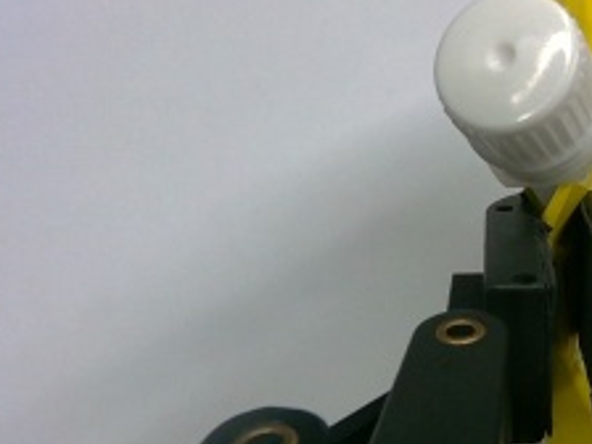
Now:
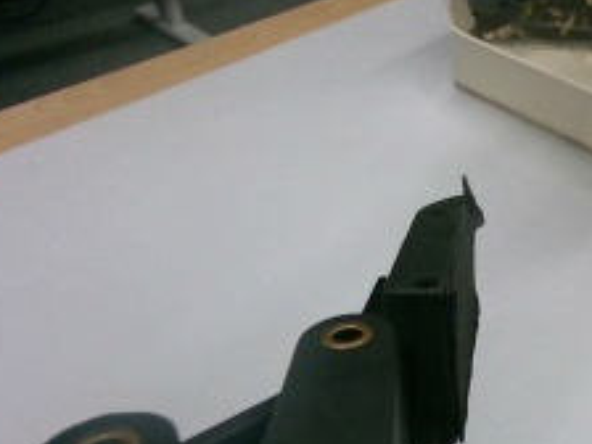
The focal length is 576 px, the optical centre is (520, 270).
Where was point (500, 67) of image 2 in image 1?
out of view
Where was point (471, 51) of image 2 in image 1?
out of view
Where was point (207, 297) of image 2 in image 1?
[406, 17]
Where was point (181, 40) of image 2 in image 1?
out of view
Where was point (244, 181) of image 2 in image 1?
out of view
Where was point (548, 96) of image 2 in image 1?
out of view
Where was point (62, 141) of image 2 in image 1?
out of view
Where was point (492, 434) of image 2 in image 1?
out of view
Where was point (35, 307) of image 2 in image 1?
out of view
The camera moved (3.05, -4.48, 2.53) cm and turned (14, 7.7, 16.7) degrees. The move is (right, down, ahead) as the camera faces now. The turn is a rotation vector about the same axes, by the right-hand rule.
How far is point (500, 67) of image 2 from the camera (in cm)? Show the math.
Match in image 1: out of view, so can't triangulate
Depth: about 41.9 cm
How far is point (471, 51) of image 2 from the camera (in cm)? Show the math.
Match in image 1: out of view, so can't triangulate
Depth: about 42.7 cm
